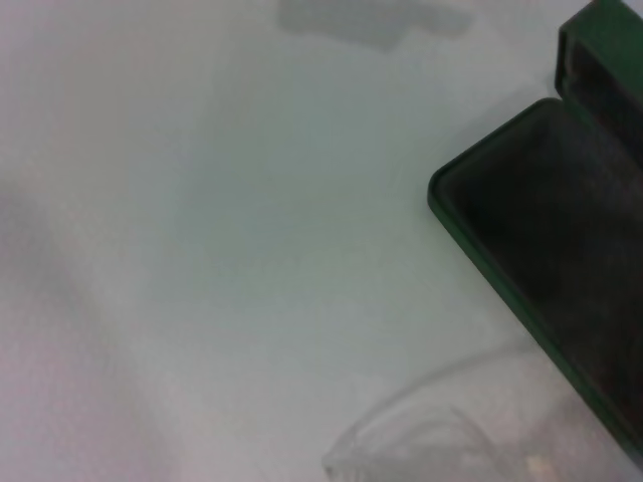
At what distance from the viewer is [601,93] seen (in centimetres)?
19.9

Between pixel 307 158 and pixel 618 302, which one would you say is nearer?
pixel 618 302

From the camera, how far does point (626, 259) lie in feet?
0.748

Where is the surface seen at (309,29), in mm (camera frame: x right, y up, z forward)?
(-8, 97, 279)

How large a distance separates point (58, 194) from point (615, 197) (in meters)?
0.227

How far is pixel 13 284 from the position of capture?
0.254 metres

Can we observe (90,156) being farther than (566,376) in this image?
Yes

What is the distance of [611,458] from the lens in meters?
0.215

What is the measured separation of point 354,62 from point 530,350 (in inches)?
5.64

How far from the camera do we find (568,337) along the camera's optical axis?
0.223 meters

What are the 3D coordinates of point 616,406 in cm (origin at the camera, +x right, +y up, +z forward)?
(10.1, -5.8, 21.5)

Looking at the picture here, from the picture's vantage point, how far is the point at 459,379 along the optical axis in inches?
8.98

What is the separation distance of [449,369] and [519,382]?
26mm

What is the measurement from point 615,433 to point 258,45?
8.45 inches

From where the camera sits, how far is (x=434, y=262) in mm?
242

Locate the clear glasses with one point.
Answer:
(422, 449)

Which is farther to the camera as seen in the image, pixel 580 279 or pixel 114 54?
pixel 114 54

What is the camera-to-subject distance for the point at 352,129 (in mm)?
262
